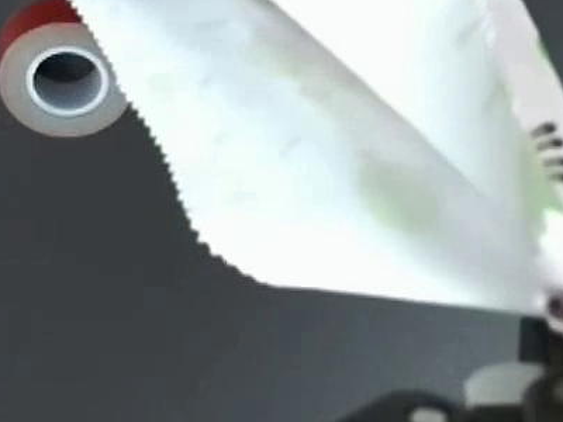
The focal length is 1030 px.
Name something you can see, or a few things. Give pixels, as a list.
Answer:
- cloth (335, 76)

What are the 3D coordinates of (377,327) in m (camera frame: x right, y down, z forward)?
(0.055, 0.066, 0.584)

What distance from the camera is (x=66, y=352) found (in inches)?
21.60

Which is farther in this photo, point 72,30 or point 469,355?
point 469,355

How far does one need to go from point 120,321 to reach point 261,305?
0.07m

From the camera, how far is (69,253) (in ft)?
1.68

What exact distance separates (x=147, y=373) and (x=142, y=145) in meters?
0.15

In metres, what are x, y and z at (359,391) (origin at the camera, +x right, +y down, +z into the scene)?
(0.047, 0.108, 0.613)

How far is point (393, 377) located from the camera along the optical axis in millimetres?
610

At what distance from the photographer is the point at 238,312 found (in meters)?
0.56

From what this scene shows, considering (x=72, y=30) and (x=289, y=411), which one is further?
(x=289, y=411)

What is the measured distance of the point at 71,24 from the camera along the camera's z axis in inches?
16.27

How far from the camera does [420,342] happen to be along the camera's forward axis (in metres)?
0.60

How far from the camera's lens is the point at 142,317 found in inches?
21.49

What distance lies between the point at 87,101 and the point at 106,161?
0.05 meters

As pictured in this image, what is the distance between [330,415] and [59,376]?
16.2 cm

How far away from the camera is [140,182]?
494 millimetres
